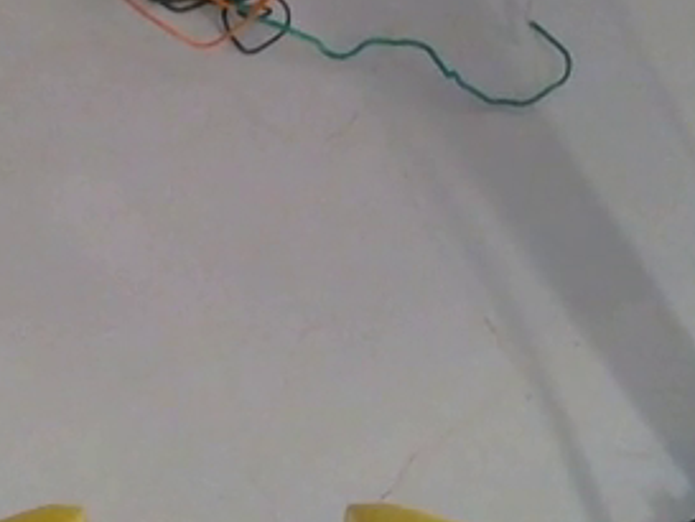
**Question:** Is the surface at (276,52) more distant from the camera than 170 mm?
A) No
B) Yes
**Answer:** B

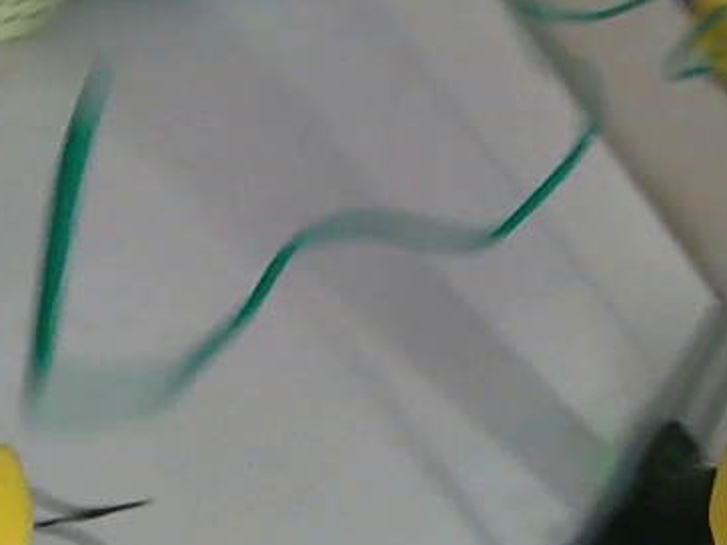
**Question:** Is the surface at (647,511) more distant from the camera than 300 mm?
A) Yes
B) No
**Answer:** A

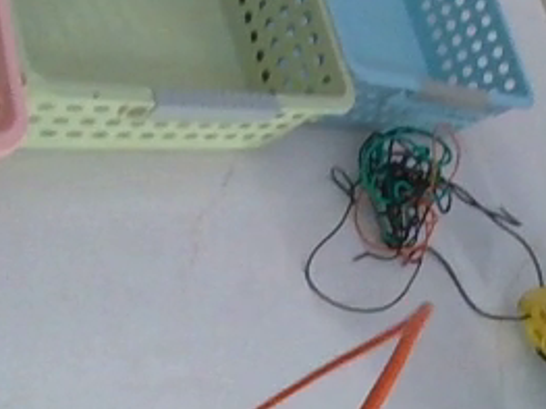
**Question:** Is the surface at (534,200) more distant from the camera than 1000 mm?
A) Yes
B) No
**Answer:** B

